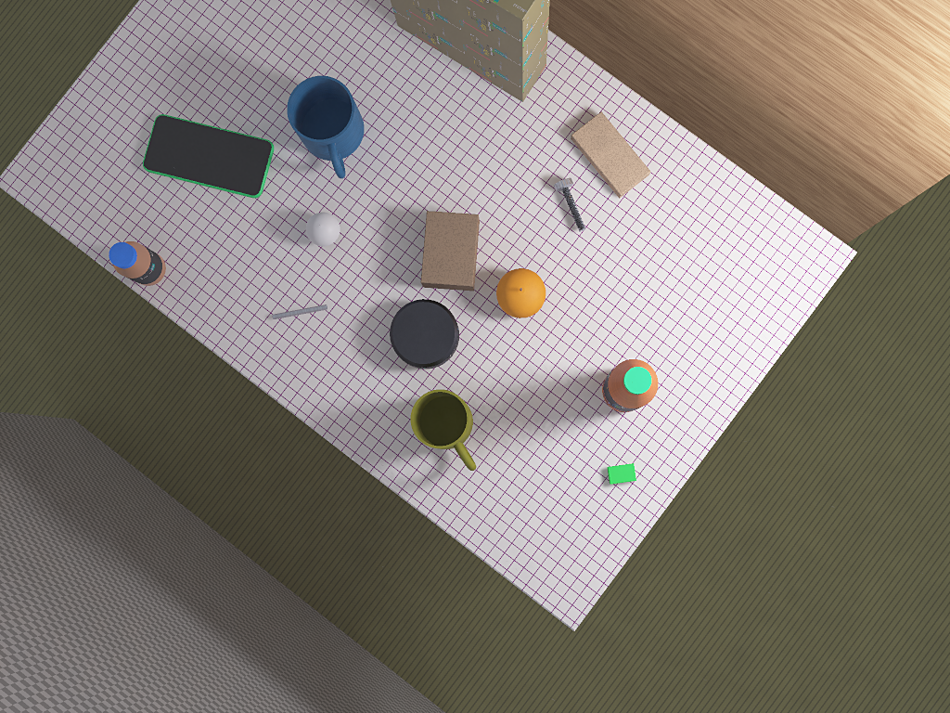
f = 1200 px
Checking pixel column 392, row 498 against the mug @ column 443, row 422, the one with less depth is the mug @ column 443, row 422.
Relative to the camera, pixel column 83, row 158 sits at a depth of 1.56 metres.
The segment joining the ball @ column 323, row 228 and the block @ column 622, row 473 has a length of 0.48 metres.
The distance from the camera to the box @ column 610, row 154 is 1.51 metres.
The nearer to the camera, of the ball @ column 323, row 228 and pixel column 940, row 348, is the ball @ column 323, row 228.
In camera coordinates, the block @ column 622, row 473 has a depth of 1.48 metres.
